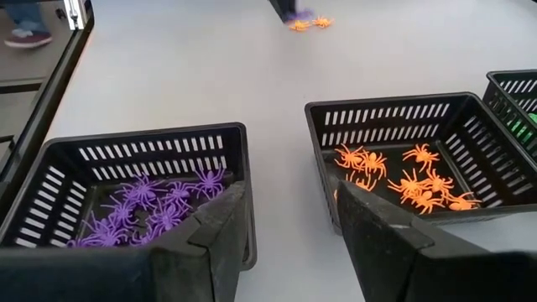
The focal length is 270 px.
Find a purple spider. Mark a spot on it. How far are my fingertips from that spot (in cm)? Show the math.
Where the fingertips would meet: at (294, 197), depth ≈ 10.9 cm
Purple spider: at (210, 185), depth ≈ 24.0 cm
Ahead = object depth - fingertip depth = 24.0 - 10.9 = 13.1 cm
Right of the fingertips ≈ -6.1 cm
Down from the fingertips ≈ 1.2 cm
Distance = √(ahead² + right² + down²) = √(13.1² + (-6.1)² + 1.2²) = 14.5 cm
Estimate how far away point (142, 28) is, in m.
0.417
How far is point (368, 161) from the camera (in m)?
0.256
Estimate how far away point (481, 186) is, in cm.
23.3
